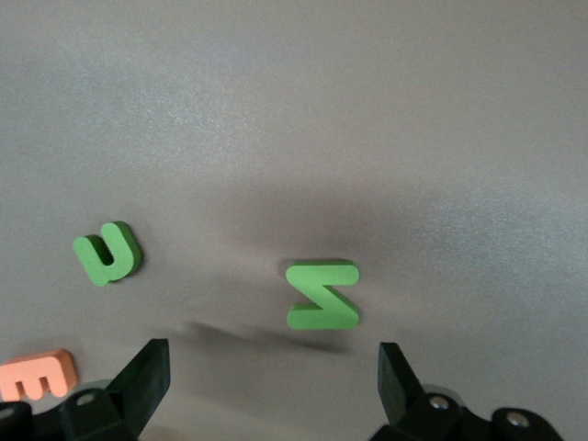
From which side of the photo should a sideways-moving cover start so that the curved green letter at (109, 254) stays visible longer than the green zigzag letter at (322, 295), left or right?
right

If an object sitting exactly at the photo's centre swapped places with the curved green letter at (109, 254), which way would the curved green letter at (109, 254) move, right or left?
right

